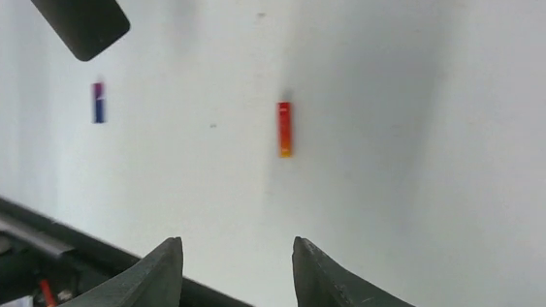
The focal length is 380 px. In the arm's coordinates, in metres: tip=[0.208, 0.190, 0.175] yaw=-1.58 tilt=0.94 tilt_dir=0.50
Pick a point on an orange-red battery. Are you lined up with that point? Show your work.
Orange-red battery: at (284, 105)
Spot straight below the gripper: (358, 206)
Error right in the image ≈ -0.055 m
Error up in the image ≈ 0.077 m
Image right, in the arm's axes = (cos(yaw), sin(yaw)) = (cos(-1.58), sin(-1.58)) = (-0.009, -1.000)
Image up, in the arm's axes = (-sin(yaw), cos(yaw)) = (1.000, -0.009)
Move = error right * image right + error up * image up = -0.055 * (-0.009, -1.000) + 0.077 * (1.000, -0.009) = (0.077, 0.054) m
Goal = tip + move = (0.208, 0.190) + (0.077, 0.054) = (0.285, 0.244) m
Distance to move = sqrt(0.077^2 + 0.054^2) = 0.094 m
Lined up (within 0.02 m)? 0.094 >= 0.02, so no
